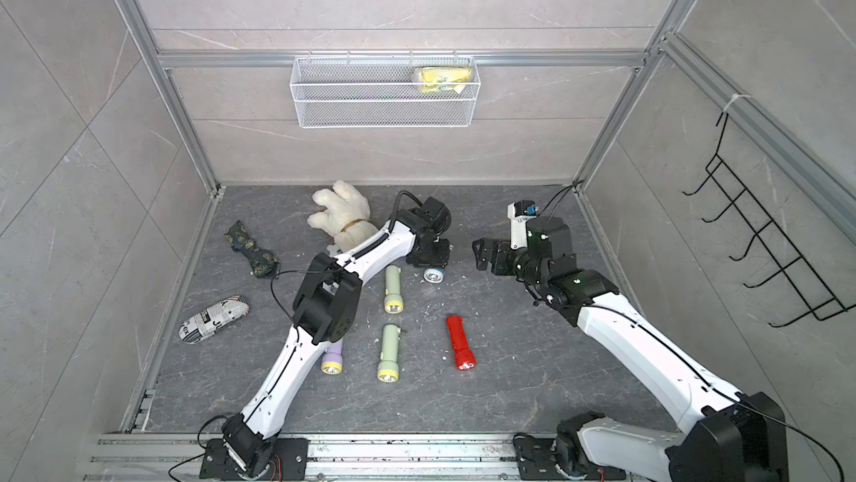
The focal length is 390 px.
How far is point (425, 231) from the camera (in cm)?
77.0
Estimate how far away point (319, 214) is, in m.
1.089
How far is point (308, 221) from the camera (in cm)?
109.5
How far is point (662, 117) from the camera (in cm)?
93.8
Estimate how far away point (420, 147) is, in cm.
115.6
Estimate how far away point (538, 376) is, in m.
0.859
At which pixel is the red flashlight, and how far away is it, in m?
(464, 356), 0.850 m
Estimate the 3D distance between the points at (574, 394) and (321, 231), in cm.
72.5
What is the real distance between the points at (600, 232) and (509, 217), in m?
0.590
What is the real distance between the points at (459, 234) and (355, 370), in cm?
47.5
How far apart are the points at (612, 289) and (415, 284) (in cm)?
51.2
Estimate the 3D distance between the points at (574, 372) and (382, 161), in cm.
75.1
